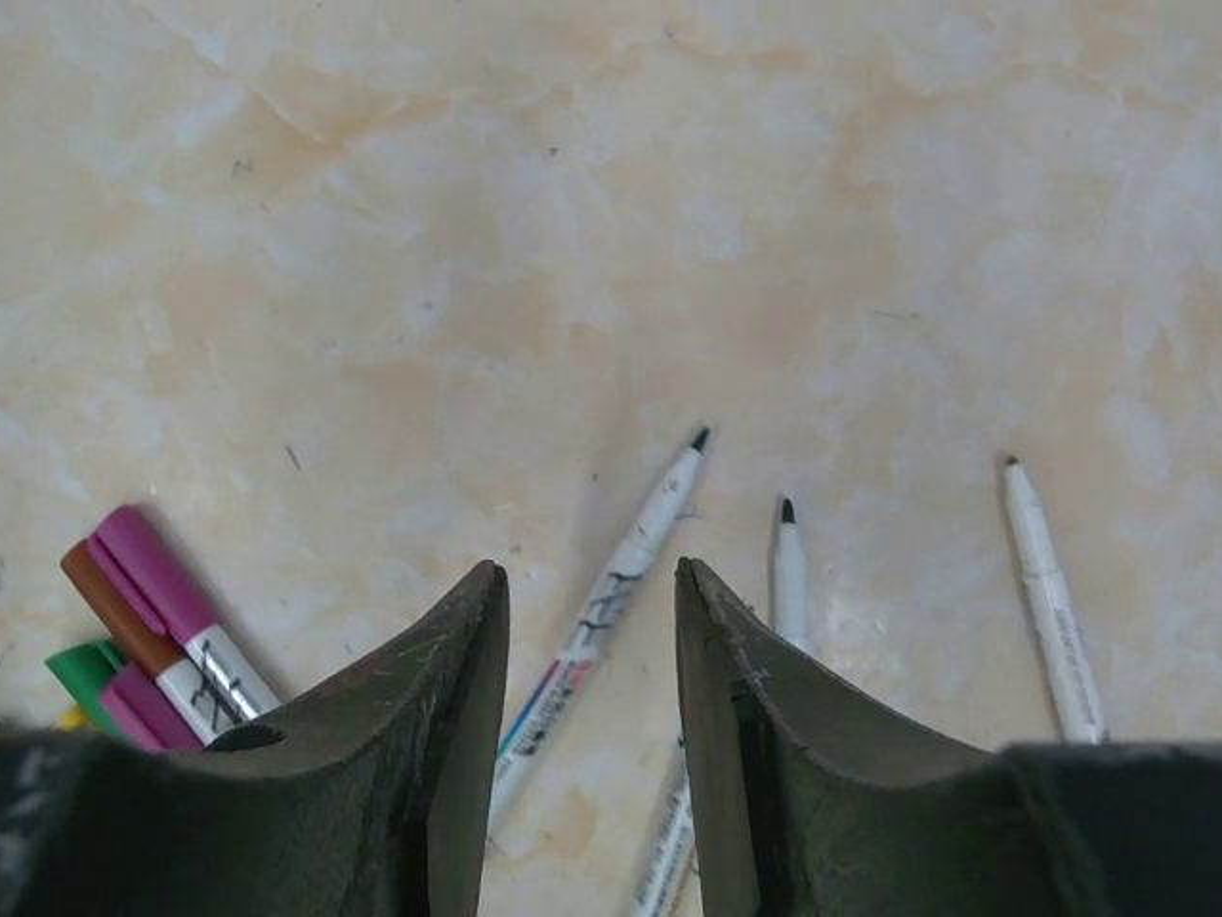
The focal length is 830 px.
Prompt: Give the true size of the purple cap at x=134, y=558 along its longest axis. (in cm) Round it. Number only.
Response: 4

Prompt: how far the purple cap at x=134, y=558 from the marker at x=1072, y=688
(in cm) Round it. Number only.
Response: 25

